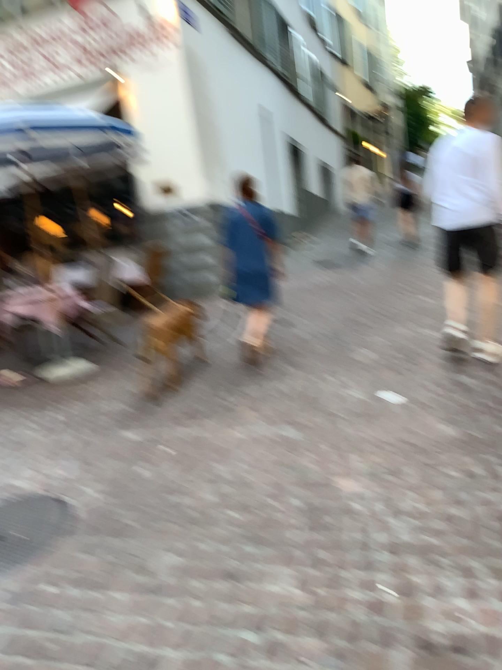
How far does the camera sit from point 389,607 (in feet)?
6.01

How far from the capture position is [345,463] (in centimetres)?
283

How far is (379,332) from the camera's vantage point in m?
4.48

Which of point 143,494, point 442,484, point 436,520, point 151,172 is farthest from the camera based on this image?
point 151,172

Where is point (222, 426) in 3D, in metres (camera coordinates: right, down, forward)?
(-0.17, 0.62, 3.47)

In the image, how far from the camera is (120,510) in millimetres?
2645

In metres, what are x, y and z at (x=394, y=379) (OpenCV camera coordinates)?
(1.00, 0.36, 3.83)

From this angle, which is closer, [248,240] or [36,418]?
[36,418]

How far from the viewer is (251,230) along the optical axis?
4578 mm

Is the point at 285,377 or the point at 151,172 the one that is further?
the point at 151,172

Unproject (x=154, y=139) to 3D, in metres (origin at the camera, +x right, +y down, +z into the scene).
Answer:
(-0.76, -1.50, 4.43)

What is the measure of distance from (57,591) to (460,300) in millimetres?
3204

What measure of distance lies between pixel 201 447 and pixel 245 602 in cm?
132

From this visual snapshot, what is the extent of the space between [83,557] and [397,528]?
1.29 m

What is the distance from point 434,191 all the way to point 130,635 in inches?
131

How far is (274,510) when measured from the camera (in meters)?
2.49

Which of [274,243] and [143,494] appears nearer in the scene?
[143,494]

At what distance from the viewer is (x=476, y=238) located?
397 centimetres

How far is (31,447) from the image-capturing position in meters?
3.34

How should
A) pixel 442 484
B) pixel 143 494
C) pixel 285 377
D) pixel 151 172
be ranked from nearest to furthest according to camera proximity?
pixel 442 484 < pixel 143 494 < pixel 285 377 < pixel 151 172

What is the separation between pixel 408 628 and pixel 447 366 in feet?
8.05

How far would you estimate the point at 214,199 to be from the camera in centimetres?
486

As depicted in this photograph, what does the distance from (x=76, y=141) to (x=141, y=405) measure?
197 centimetres
